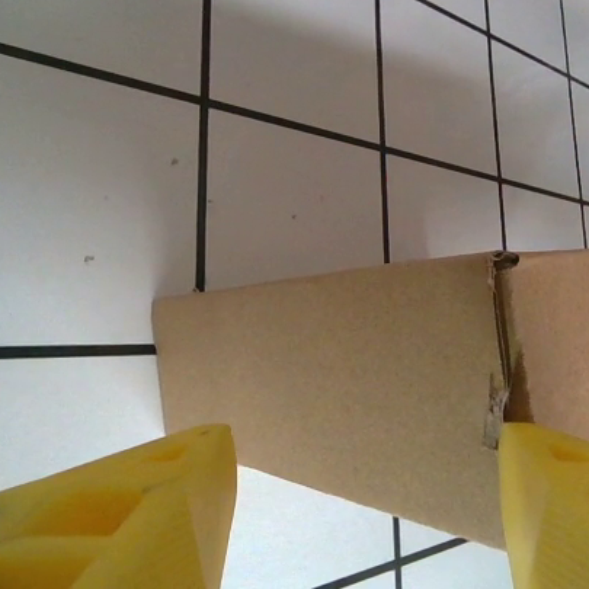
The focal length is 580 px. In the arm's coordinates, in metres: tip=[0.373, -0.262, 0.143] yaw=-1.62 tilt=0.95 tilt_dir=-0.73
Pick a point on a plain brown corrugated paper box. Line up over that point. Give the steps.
Plain brown corrugated paper box: at (348, 378)
Spot straight below the gripper: (95, 411)
Error right in the picture ≈ 0.019 m
Error up in the picture ≈ 0.011 m
Picture right, in the arm's axes = (cos(yaw), sin(yaw)) = (cos(-1.62), sin(-1.62)) = (-0.049, -0.999)
Picture up, in the arm's axes = (-sin(yaw), cos(yaw)) = (0.999, -0.049)
Move = error right × picture right + error up × picture up = 0.019 × (-0.049, -0.999) + 0.011 × (0.999, -0.049) = (0.010, -0.020) m
New position = tip + move = (0.373, -0.262) + (0.010, -0.020) = (0.383, -0.282) m
Length of the move = √(0.010² + (-0.020)²) = 0.022 m
Lined up before moving (within 0.02 m)? 0.022 ≥ 0.02, so no
